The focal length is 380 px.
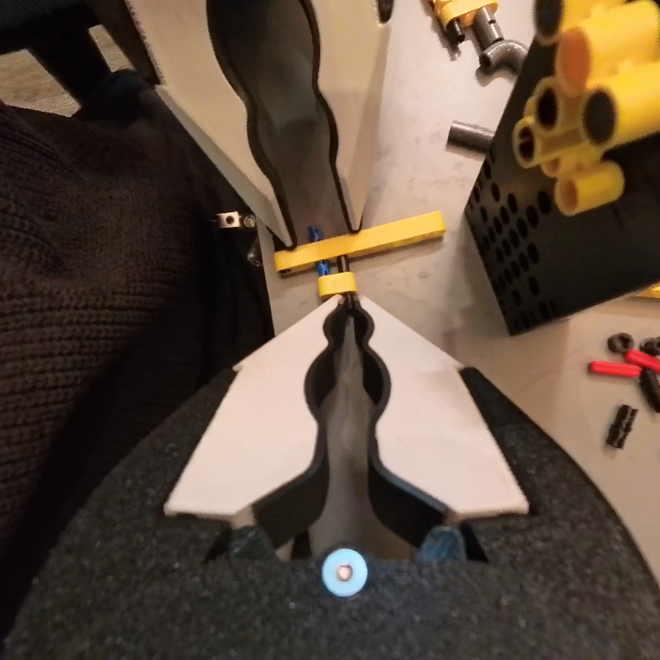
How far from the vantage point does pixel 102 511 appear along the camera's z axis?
0.066 metres

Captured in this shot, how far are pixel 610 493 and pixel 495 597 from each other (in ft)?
0.387

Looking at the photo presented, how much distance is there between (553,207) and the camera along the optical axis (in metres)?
0.086

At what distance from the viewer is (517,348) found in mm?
142

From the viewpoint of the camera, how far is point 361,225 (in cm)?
15.3

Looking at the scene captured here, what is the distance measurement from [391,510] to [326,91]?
0.119 metres

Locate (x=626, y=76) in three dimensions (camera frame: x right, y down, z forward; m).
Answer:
(0.033, -0.028, 0.040)

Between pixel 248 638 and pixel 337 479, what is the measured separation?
10.4 cm

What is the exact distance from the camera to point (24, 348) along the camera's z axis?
14.5 centimetres

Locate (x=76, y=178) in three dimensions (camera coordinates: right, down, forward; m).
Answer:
(-0.134, -0.081, 0.213)

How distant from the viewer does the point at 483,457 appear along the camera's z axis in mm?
71

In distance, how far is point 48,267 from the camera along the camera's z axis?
0.163m

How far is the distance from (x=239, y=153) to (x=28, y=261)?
0.099 metres

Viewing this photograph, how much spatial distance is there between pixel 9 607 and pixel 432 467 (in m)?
0.214

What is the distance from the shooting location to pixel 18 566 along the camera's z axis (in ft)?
0.566

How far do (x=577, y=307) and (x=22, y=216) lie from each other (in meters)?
0.199

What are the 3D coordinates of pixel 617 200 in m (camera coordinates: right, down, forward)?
(0.053, -0.024, 0.065)

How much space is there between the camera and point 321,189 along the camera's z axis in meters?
0.165
